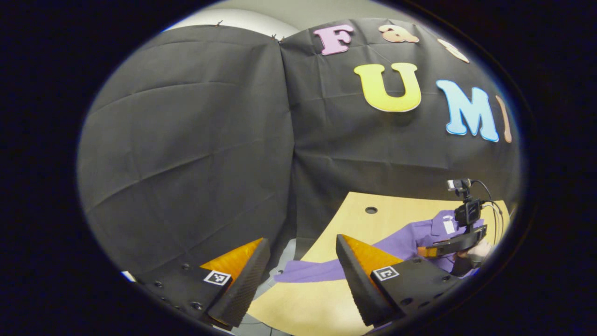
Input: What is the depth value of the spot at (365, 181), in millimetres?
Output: 791 millimetres
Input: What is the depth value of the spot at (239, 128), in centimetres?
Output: 69.4 centimetres
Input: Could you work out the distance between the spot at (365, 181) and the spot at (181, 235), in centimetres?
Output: 98.4 centimetres
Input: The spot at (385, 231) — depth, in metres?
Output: 0.462 metres
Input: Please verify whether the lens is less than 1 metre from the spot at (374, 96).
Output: Yes
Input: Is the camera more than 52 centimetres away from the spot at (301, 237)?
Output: Yes
